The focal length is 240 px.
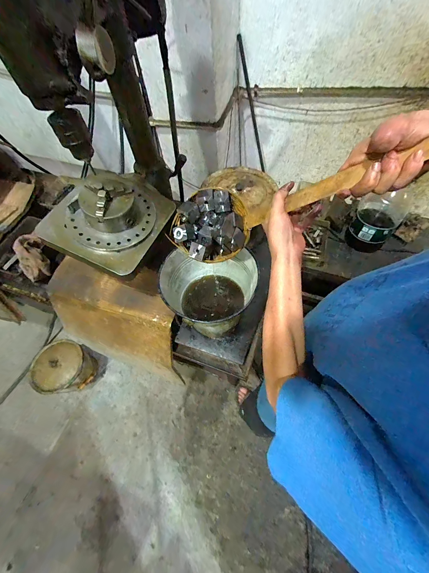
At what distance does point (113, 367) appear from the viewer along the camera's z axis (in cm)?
136.9

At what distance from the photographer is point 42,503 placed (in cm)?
111.4

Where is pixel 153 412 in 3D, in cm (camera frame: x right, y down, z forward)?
(-32.9, 68.2, 129.5)

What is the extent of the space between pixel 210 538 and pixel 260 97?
1.977 metres

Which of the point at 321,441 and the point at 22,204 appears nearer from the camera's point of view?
the point at 321,441

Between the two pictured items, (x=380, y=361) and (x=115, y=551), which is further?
(x=115, y=551)

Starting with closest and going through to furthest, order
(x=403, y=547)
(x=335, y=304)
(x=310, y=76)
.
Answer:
(x=403, y=547) < (x=335, y=304) < (x=310, y=76)

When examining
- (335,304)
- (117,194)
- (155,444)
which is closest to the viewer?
(335,304)

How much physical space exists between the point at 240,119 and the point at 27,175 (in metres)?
1.089

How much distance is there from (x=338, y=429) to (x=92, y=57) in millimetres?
545

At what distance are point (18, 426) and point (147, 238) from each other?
145.2 cm

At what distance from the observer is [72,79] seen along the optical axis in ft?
1.179

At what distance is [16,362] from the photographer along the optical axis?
1.802 m

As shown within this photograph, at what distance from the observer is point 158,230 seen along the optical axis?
627 mm

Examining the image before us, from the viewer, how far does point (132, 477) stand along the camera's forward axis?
1.159m

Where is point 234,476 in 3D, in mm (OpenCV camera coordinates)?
(92, 878, 1104)

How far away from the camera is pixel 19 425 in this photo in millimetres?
1313

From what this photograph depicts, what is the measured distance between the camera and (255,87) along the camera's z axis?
3.595ft

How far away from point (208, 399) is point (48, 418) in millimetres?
963

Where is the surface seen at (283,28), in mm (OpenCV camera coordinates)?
(267, -1000, 925)

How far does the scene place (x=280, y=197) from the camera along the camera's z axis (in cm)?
37.3

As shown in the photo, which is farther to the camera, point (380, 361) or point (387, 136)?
point (387, 136)

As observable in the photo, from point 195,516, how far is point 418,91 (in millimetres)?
1998
